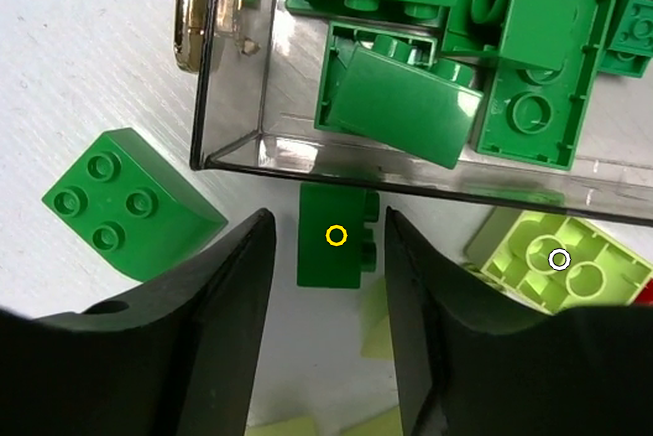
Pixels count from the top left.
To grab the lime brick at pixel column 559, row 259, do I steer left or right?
right
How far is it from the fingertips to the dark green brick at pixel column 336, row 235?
0.3 inches
